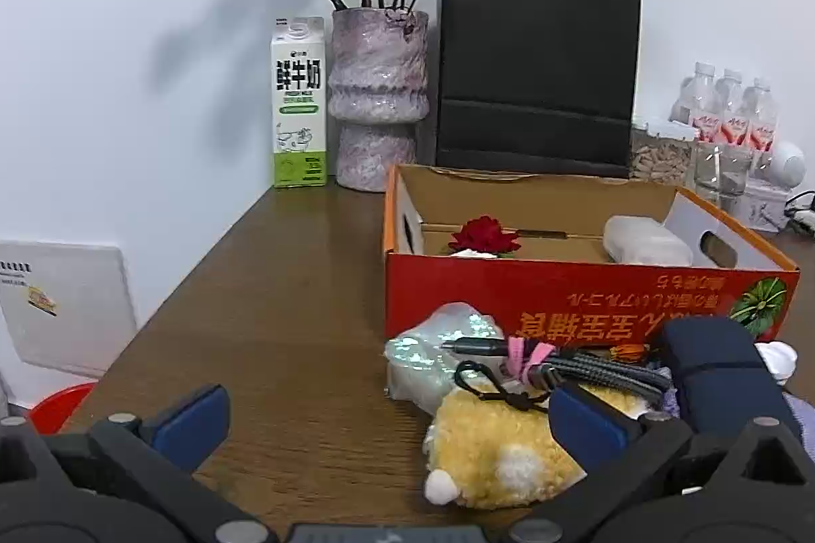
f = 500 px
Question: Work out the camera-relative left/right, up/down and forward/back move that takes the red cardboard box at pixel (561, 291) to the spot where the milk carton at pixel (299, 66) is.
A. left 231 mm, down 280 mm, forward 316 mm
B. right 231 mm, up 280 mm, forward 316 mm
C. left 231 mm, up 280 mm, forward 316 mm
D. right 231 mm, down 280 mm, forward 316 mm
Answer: C

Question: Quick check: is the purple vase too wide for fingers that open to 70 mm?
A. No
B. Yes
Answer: B

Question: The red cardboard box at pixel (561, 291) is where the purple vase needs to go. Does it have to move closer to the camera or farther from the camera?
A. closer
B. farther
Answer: A

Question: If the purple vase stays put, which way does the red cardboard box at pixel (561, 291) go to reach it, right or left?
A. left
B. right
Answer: A

